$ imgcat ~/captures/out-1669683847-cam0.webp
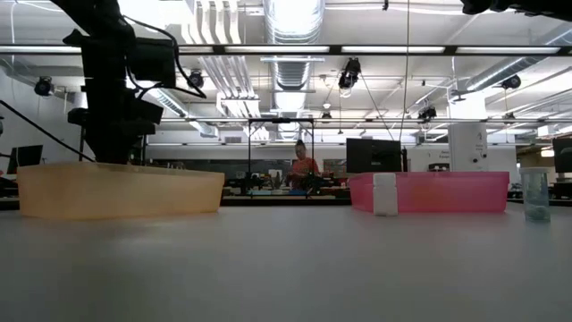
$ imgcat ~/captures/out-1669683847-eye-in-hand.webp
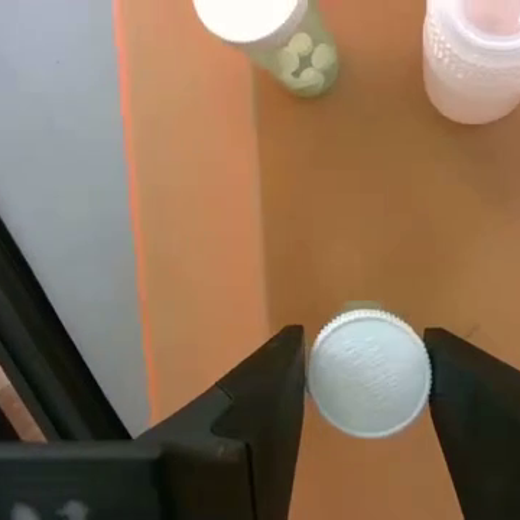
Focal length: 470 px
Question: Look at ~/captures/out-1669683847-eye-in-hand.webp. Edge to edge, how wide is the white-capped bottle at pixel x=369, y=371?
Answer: 1.0 inches, roughly.

